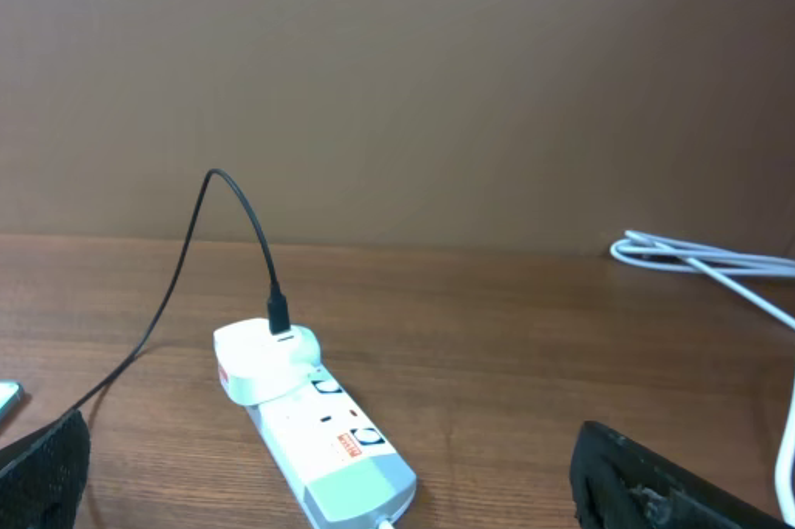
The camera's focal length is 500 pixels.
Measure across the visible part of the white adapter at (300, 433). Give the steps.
Actual size ≈ 6.5 cm
Opposite edges: (272, 452), (352, 400)
Size in pixels = √((352 − 272)² + (452 − 400)²) = 95 px
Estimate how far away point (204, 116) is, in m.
0.597
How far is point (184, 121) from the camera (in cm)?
60.0
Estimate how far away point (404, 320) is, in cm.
48.8
